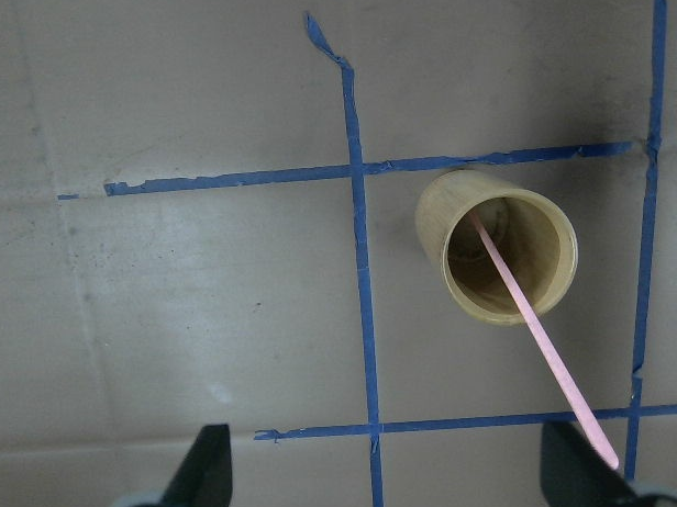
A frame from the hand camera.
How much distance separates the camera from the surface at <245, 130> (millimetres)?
About 405 millimetres from the camera.
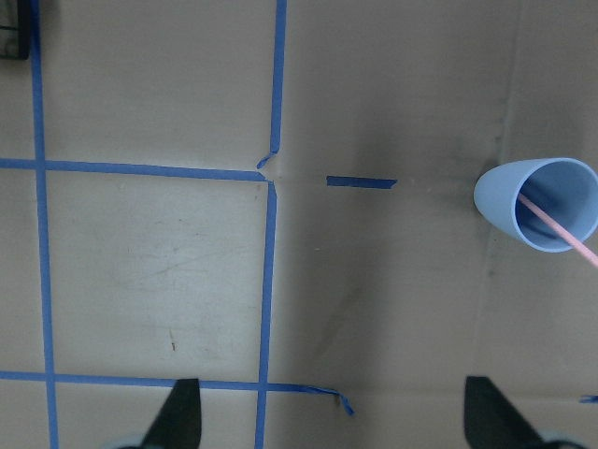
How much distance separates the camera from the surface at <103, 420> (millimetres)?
About 497 millimetres from the camera.
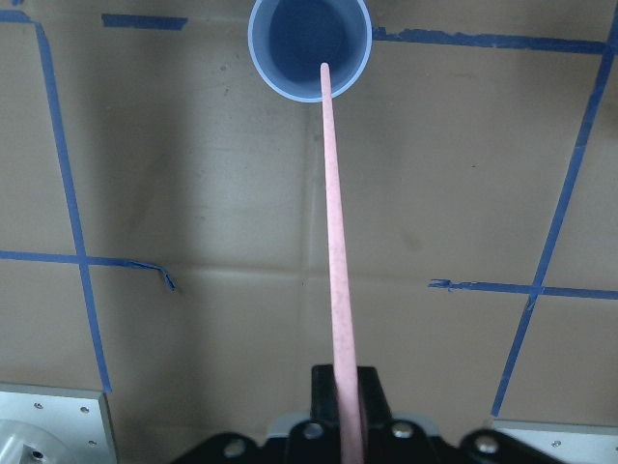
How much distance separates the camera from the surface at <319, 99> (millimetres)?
About 295 millimetres from the camera.
